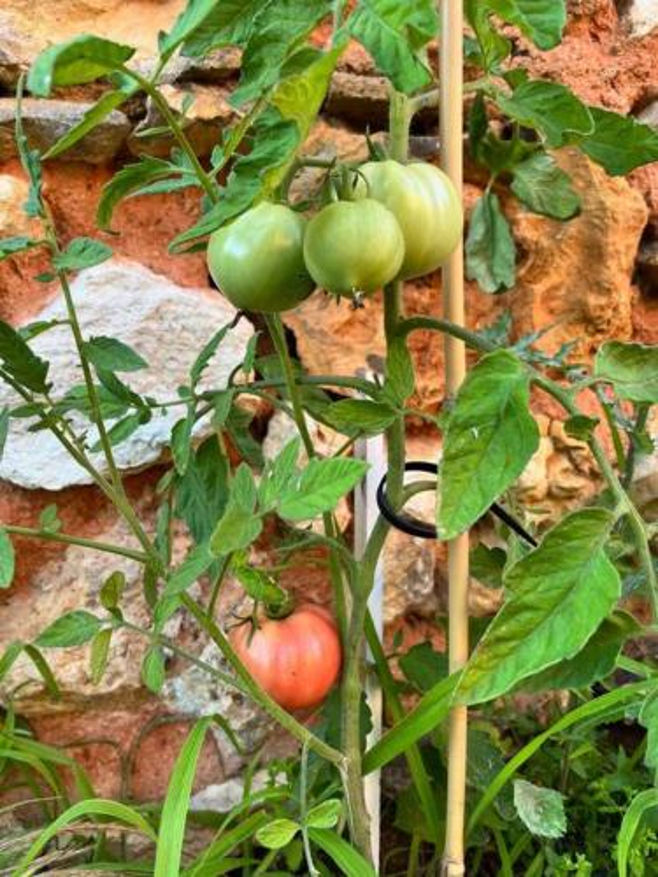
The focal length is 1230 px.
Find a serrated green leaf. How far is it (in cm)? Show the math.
Position in the image: (546, 607)
Endpoints: (474, 702), (613, 516)
Size in pixels = √((613 - 474)² + (702 - 516)²) = 232 px
True size ≈ 11.0 cm
Distance = focal length · true size / size in pixels = 1230 · 11.0 / 232 = 58.3 cm
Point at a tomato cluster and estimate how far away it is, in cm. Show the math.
Position in the image: (339, 239)
Endpoints: (213, 278), (460, 204)
Size in pixels = √((460 - 213)² + (278 - 204)²) = 258 px
True size ≈ 13.0 cm
Distance = focal length · true size / size in pixels = 1230 · 13.0 / 258 = 62.0 cm
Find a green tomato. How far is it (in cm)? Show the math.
Position in the image: (416, 211)
Endpoints: (388, 162), (444, 260)
Size in pixels = √((444 - 388)² + (260 - 162)²) = 113 px
True size ≈ 5.8 cm
Distance = focal length · true size / size in pixels = 1230 · 5.8 / 113 = 63.1 cm
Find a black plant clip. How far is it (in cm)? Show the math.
Position in the image: (430, 528)
Endpoints: (378, 499), (534, 537)
Size in pixels = √((534 - 378)² + (537 - 499)²) = 161 px
True size ≈ 9.6 cm
Distance = focal length · true size / size in pixels = 1230 · 9.6 / 161 = 73.3 cm
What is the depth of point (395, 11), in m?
0.516
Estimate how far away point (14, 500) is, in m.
0.974
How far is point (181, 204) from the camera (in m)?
1.004
